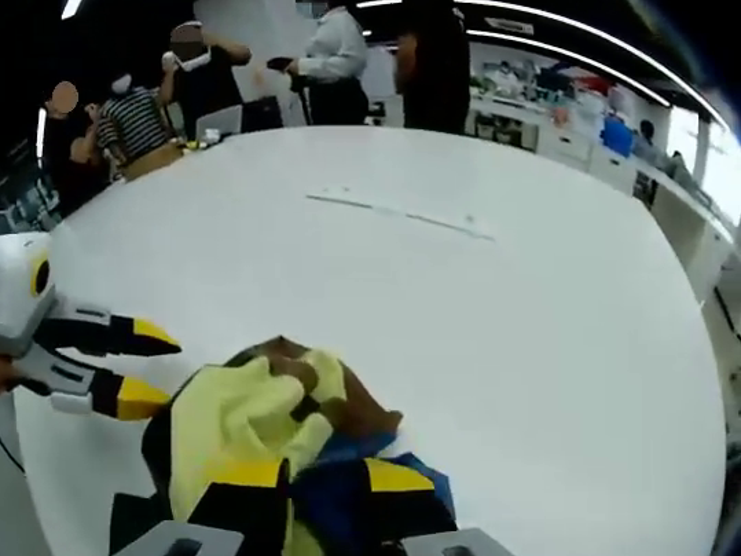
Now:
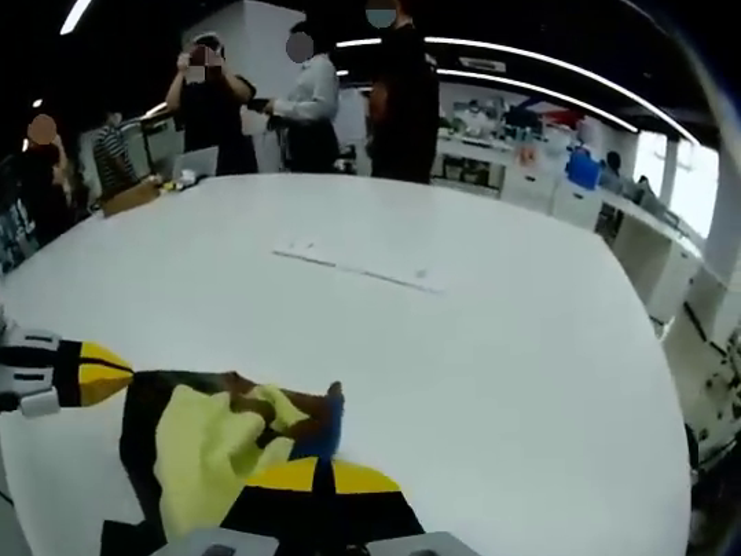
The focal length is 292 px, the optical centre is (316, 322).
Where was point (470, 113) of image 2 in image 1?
[501, 74]
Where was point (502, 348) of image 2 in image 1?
[557, 300]
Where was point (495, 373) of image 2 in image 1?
[552, 326]
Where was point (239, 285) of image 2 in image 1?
[271, 230]
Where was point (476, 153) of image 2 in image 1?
[508, 112]
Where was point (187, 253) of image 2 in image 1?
[214, 204]
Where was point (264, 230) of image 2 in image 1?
[296, 178]
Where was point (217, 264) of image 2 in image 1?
[247, 212]
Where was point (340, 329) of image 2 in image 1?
[384, 272]
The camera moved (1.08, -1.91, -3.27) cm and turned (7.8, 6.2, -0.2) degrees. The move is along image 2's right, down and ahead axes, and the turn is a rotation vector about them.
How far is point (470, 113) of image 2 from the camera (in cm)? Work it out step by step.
In image 1: (501, 74)
Lens distortion: too large to triangulate
Estimated depth ≈ 352.7 cm
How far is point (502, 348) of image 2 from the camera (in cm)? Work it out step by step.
In image 1: (557, 300)
Lens distortion: too large to triangulate
Estimated depth ≈ 28.4 cm
